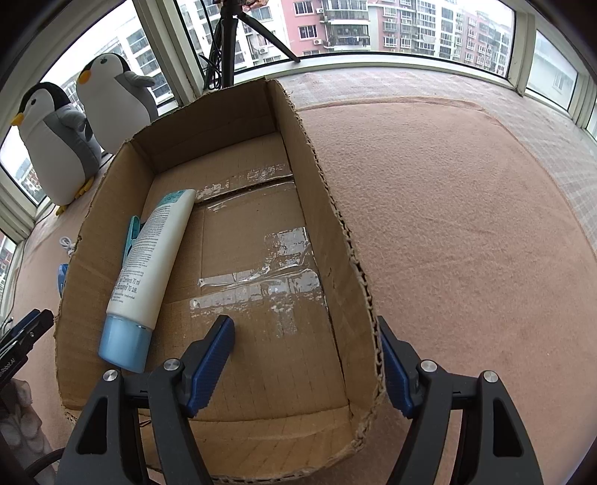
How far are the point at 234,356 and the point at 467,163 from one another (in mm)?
308

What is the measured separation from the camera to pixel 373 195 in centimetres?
20.4

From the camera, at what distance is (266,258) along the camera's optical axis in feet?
0.47

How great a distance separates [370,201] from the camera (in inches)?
7.93

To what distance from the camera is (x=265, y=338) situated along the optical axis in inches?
4.69

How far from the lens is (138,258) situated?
0.392ft

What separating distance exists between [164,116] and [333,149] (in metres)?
0.19

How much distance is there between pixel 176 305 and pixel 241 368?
6.2 cm

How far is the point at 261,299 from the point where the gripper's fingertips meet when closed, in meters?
0.03

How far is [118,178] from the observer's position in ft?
0.49

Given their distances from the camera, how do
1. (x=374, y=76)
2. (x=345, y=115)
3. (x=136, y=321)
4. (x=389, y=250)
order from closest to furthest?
(x=136, y=321) → (x=389, y=250) → (x=345, y=115) → (x=374, y=76)

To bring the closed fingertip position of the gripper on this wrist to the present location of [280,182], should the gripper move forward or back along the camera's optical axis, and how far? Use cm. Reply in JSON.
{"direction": "forward", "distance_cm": 4.3}

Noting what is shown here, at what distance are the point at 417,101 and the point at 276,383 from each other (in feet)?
1.44

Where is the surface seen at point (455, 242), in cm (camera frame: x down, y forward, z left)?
(-1.2, 16.8, -13.8)

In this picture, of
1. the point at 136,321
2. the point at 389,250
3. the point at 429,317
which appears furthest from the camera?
the point at 389,250

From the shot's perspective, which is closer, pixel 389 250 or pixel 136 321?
pixel 136 321

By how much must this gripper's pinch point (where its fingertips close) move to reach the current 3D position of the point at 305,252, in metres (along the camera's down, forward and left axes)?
(-0.039, 0.014, -0.004)

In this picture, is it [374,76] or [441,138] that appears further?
[374,76]

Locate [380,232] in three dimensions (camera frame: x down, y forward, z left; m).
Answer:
(-0.019, 0.184, -0.070)

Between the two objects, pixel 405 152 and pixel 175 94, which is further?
pixel 175 94

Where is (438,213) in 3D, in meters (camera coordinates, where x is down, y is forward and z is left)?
(-0.040, 0.184, -0.131)

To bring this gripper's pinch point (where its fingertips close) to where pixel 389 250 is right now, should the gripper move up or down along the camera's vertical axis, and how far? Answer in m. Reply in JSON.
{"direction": "up", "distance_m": 0.041}

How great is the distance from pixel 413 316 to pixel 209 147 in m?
0.24

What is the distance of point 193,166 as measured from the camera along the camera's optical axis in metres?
0.21

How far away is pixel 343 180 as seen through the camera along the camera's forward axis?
219 millimetres

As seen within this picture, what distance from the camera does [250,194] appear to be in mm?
172

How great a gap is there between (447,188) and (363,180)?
0.09 m
